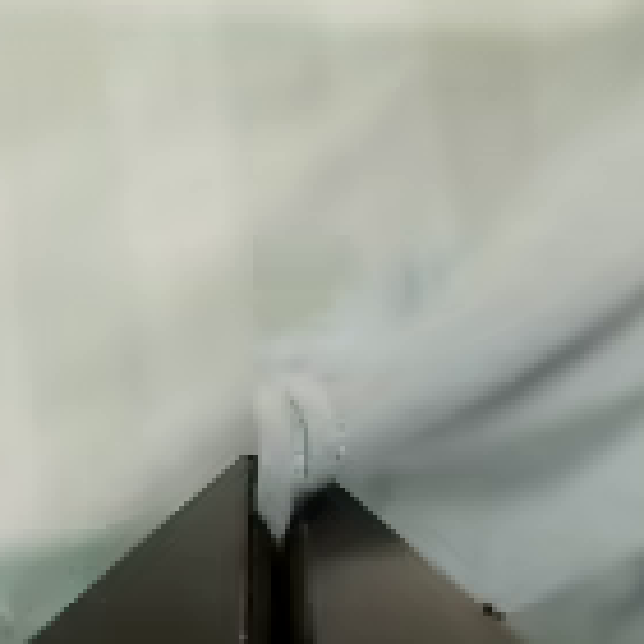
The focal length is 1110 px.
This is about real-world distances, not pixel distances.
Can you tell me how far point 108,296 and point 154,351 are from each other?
0.02 m

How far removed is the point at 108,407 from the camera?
361 mm

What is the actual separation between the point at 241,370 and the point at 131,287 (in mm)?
47

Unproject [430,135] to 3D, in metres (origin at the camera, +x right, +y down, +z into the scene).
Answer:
(0.040, -0.069, 0.409)

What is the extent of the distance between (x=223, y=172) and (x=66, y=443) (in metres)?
0.11

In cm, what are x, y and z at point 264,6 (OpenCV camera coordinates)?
(-2.0, -11.2, 39.2)

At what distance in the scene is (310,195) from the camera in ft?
1.29

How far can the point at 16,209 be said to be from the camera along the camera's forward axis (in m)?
0.36

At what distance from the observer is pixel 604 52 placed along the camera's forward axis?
1.420 ft

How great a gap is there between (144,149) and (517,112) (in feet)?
0.47

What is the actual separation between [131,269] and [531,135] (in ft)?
0.52

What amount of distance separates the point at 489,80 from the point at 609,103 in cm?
4.9

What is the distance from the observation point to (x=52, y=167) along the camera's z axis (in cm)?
36.9

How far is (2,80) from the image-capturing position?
0.36 m

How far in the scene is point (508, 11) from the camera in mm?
421

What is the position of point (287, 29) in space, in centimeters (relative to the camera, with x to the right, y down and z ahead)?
(-1.2, -10.4, 39.5)

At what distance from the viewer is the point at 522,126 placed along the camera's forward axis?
1.377ft

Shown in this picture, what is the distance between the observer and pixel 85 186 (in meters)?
0.37
